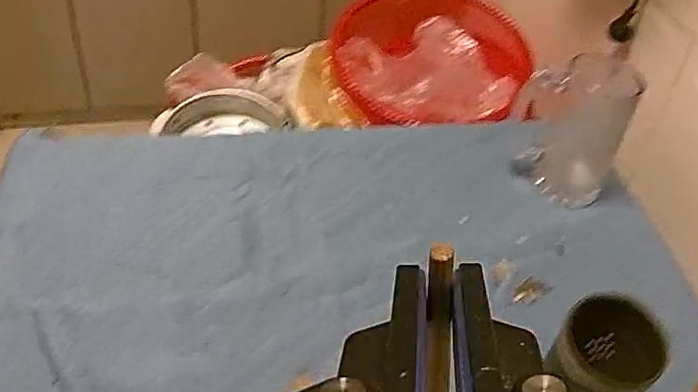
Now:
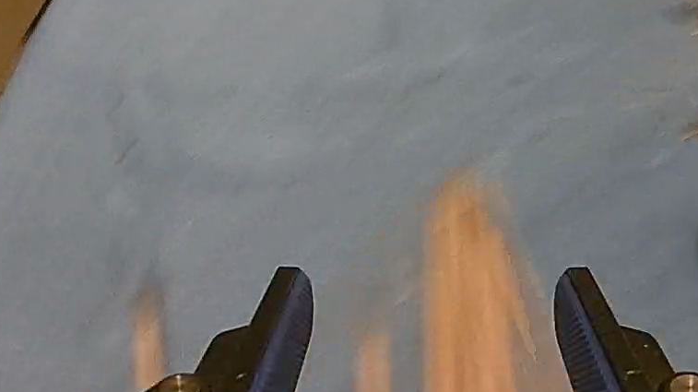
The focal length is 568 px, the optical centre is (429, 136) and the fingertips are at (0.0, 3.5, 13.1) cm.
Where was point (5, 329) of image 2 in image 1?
out of view
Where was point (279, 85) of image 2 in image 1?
[166, 307]
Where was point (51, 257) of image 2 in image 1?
out of view
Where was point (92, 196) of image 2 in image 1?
out of view
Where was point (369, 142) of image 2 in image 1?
[239, 350]
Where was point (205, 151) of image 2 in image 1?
[116, 371]
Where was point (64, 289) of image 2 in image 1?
out of view
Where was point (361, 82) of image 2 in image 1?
[231, 296]
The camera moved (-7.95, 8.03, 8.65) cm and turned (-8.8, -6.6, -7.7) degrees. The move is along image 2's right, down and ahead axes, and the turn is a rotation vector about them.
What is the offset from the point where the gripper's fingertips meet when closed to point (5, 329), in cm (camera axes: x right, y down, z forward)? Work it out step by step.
Match in image 1: out of view, so can't triangulate
Depth by eye ≈ 21.8 cm
Right of the camera ≈ -21.8 cm
Down from the camera ≈ 9.9 cm
From the fingertips = (right, down, depth) - fingertips = (-21.8, 9.9, 21.8) - (0.0, 3.5, 13.1) = (-21.8, 6.4, 8.7) cm
Would the fingertips close on that exact spot? no
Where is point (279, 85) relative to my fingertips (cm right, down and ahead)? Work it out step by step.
Match in image 1: (166, 307)
Lens distortion: too large to triangulate
Depth by eye ≈ 36.2 cm
Right of the camera ≈ -9.8 cm
Down from the camera ≈ -3.4 cm
From the fingertips = (right, down, depth) - fingertips = (-9.8, -3.4, 36.2) - (0.0, 3.5, 13.1) = (-9.8, -6.9, 23.1) cm
Would the fingertips close on that exact spot? no
